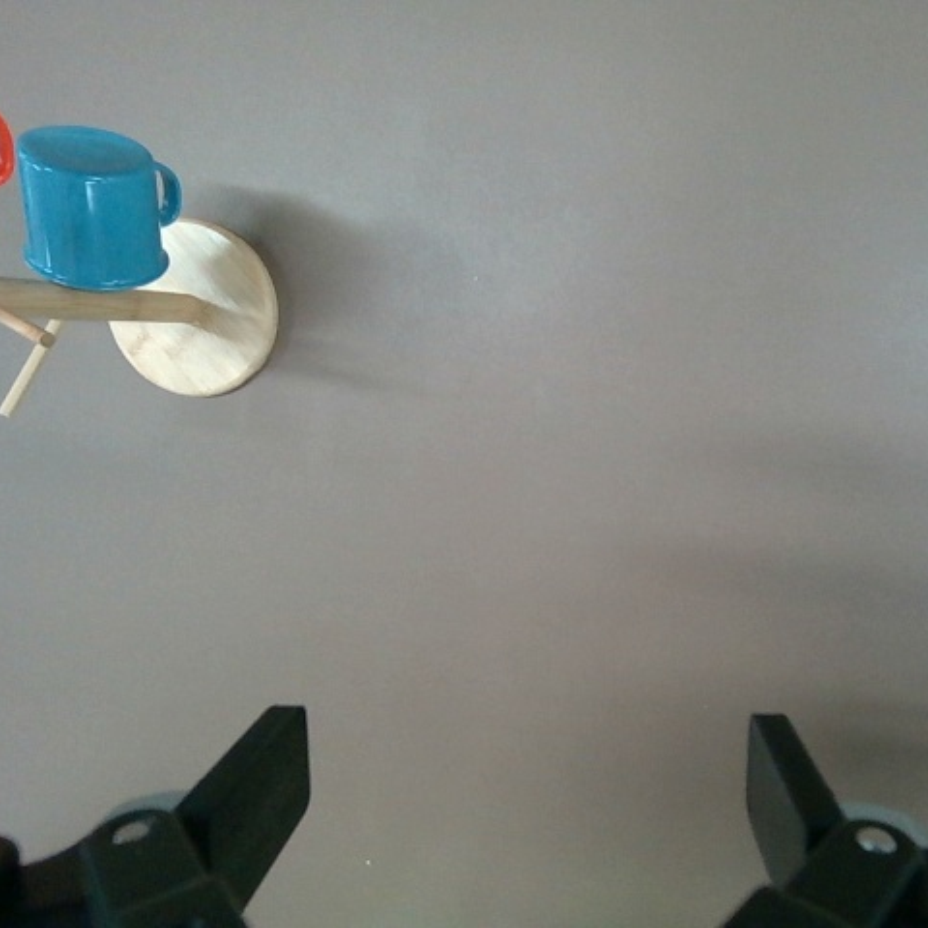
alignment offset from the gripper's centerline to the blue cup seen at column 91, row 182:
Left: 25.4 centimeters and up: 19.8 centimeters
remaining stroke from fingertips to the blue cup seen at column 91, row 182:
25.7 centimeters
